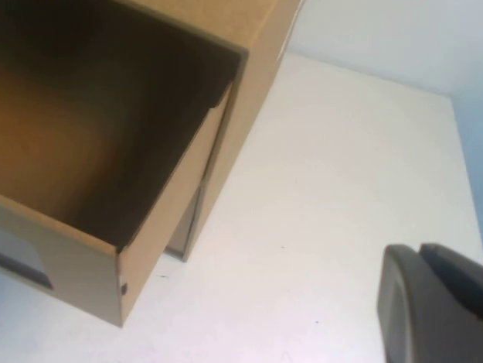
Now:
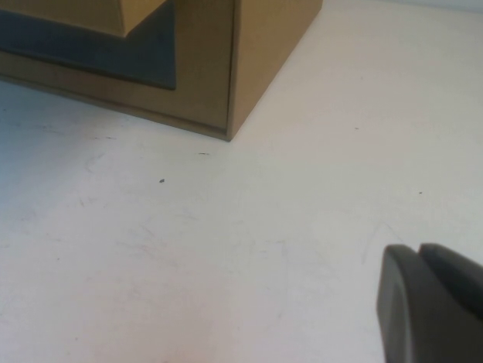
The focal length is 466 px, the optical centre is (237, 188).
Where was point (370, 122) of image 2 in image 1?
[294, 241]
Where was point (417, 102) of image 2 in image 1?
[334, 217]
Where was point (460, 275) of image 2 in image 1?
on the gripper
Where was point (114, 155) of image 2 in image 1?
hidden
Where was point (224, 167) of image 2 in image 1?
[179, 292]
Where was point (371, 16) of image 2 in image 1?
[317, 93]
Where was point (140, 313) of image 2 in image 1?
out of view
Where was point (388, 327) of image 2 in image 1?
on the gripper
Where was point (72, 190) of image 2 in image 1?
[62, 318]
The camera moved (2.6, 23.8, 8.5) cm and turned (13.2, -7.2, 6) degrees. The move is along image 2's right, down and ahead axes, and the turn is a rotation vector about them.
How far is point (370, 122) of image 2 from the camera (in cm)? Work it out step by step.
Match in image 1: (294, 241)
Lens distortion: small
With the camera's turn undone = (294, 241) rotated by (-13.2, 7.2, -6) degrees = (371, 347)
Shift in y = 347 - 122 = 225 px
Pixels from centre = 347 - 188 = 159 px
Depth = (focal length * move down - pixels from centre * move ahead) / shift = (466 * 23.8 - 159 * 8.5) / 225 = (11090.8 - 1351.5) / 225 = 9739.3 / 225 = 43.3 cm
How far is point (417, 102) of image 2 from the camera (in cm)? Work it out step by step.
Match in image 1: (334, 217)
Lens distortion: small
With the camera's turn undone = (334, 217) rotated by (-13.2, 7.2, -6) degrees = (411, 317)
Shift in y = 317 - 102 = 215 px
Pixels from centre = 317 - 188 = 129 px
Depth = (focal length * move down - pixels from centre * move ahead) / shift = (466 * 23.8 - 129 * 8.5) / 215 = (11090.8 - 1096.5) / 215 = 9994.3 / 215 = 46.5 cm
